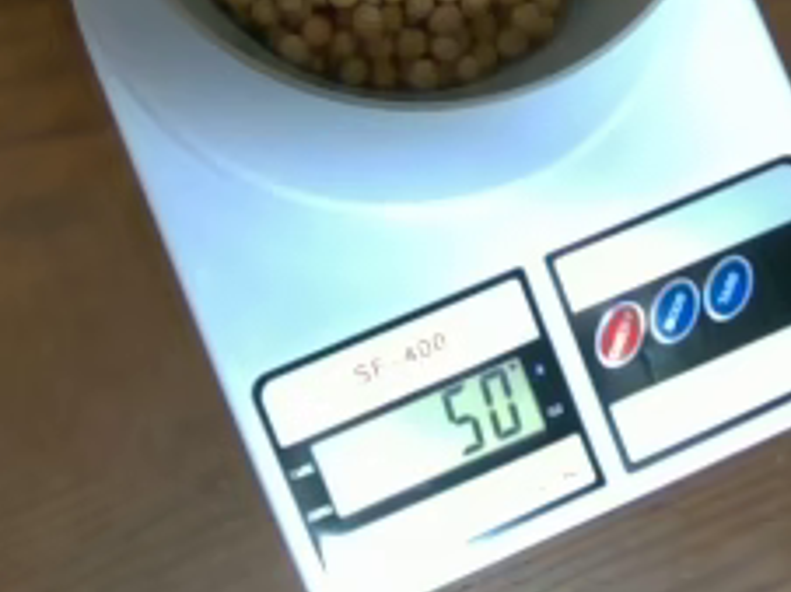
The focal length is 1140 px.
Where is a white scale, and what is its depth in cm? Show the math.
Location: (530, 285)
Edge pixels: (169, 247), (758, 13)
Size in the image = sqrt((758 - 169)^2 + (247 - 13)^2) = 634 px
True size: about 15.0 cm
Depth = focal length * true size / size in the image = 1140 * 15.0 / 634 = 27.0 cm
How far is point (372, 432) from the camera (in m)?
0.26
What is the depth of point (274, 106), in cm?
23.3
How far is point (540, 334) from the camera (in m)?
0.27
